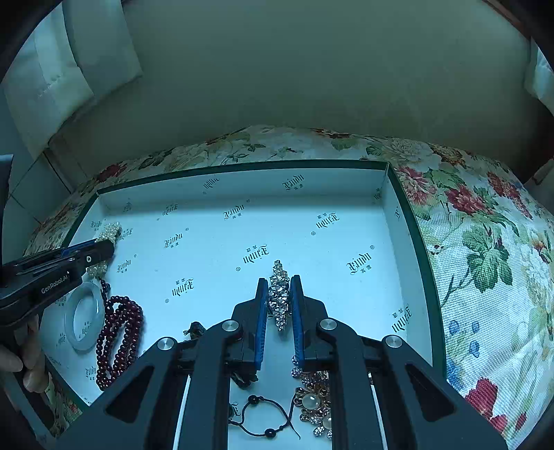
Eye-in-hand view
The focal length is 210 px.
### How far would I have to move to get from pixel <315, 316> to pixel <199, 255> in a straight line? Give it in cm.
It comes to 10.7 cm.

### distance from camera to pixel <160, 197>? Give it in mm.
Its depth is about 191 mm.

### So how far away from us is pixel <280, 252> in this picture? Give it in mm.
147 mm.

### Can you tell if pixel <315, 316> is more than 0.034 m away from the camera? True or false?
True

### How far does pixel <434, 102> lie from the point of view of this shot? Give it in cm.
It's 25.2 cm away.

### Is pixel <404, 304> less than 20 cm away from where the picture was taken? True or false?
True

